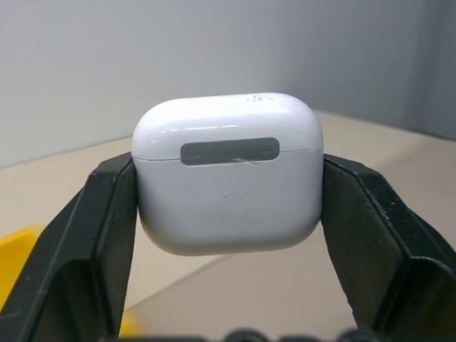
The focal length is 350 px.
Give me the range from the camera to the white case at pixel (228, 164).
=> 85 mm
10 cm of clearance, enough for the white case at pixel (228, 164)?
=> yes
